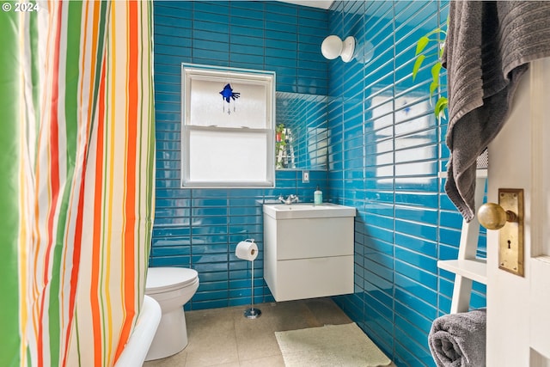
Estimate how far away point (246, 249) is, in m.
2.002
